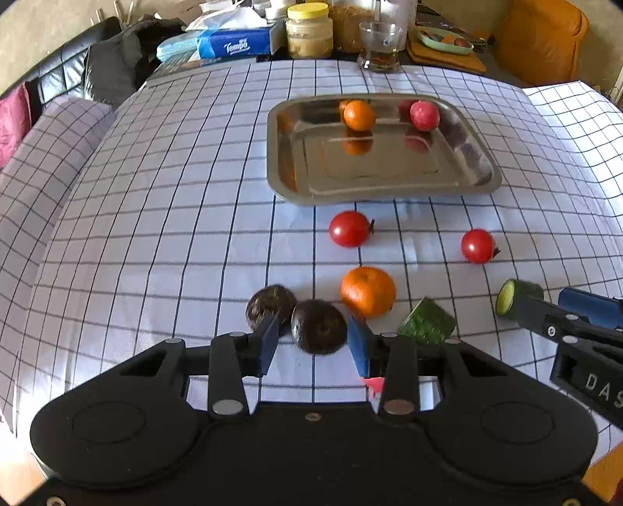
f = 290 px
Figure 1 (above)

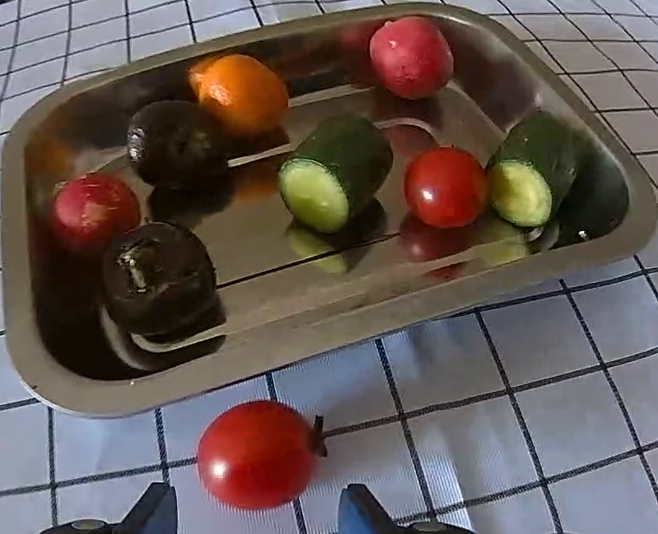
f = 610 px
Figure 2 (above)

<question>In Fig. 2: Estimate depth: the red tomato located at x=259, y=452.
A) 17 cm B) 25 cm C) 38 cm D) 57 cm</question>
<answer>A</answer>
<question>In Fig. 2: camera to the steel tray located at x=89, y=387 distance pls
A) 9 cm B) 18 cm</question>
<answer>B</answer>
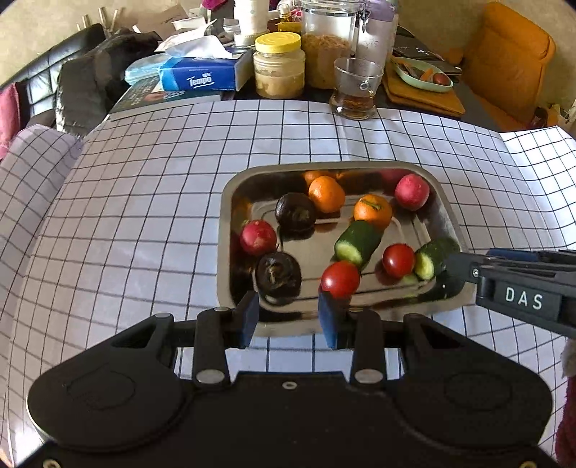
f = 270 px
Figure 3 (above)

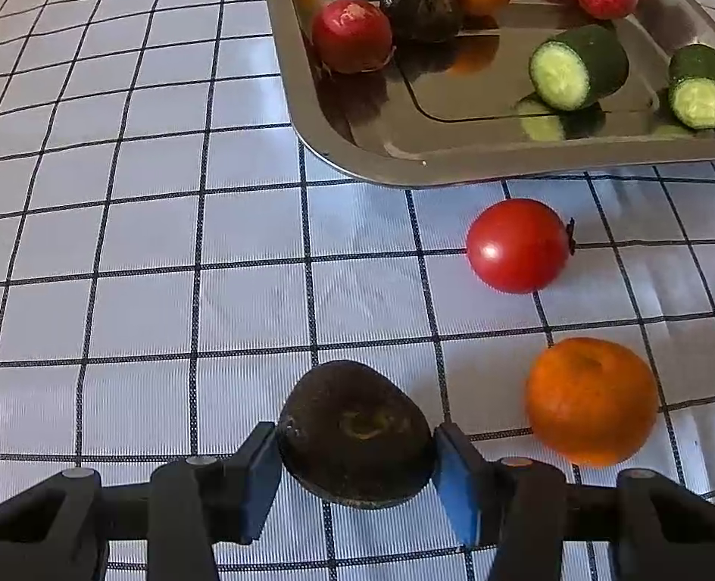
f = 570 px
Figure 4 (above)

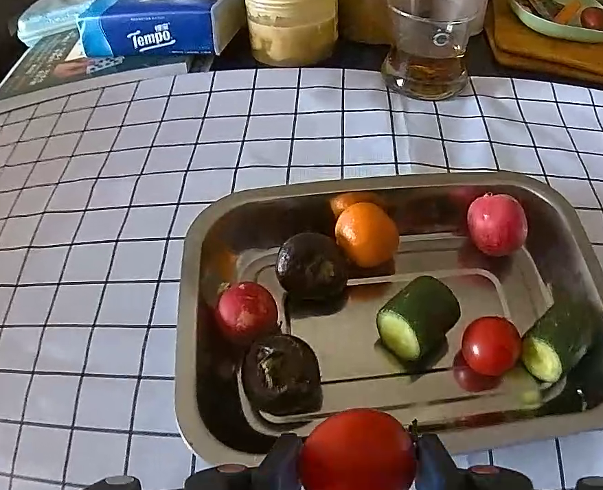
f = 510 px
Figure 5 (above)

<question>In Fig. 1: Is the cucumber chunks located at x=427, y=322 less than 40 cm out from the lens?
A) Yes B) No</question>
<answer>A</answer>
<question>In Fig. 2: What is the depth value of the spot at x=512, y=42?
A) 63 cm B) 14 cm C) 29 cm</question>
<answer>C</answer>
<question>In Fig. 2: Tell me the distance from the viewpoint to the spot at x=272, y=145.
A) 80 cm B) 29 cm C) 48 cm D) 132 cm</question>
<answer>B</answer>
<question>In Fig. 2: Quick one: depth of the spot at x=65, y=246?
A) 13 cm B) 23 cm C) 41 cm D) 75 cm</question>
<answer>B</answer>
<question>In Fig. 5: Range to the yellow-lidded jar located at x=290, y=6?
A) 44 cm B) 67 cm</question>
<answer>A</answer>
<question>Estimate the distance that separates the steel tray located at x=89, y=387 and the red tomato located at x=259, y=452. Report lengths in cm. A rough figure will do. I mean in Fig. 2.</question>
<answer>6 cm</answer>
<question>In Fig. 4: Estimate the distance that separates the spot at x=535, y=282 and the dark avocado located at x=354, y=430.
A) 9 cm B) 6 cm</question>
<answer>A</answer>
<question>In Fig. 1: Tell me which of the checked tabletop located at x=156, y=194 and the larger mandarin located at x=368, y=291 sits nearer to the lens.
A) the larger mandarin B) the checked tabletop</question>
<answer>A</answer>
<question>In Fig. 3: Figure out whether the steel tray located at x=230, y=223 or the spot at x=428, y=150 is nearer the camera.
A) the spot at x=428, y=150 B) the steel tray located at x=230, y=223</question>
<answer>B</answer>
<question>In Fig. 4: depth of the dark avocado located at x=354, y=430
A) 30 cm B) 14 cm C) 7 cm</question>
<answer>B</answer>
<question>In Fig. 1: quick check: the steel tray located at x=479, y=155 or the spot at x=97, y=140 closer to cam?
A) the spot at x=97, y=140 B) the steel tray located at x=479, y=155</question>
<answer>B</answer>
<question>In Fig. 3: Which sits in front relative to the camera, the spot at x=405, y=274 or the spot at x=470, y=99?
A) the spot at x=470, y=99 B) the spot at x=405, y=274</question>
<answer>B</answer>
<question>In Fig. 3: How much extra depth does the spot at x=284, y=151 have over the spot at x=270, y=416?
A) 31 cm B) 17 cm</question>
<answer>A</answer>
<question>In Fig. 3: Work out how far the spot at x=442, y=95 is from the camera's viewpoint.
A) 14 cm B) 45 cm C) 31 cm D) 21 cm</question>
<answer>B</answer>
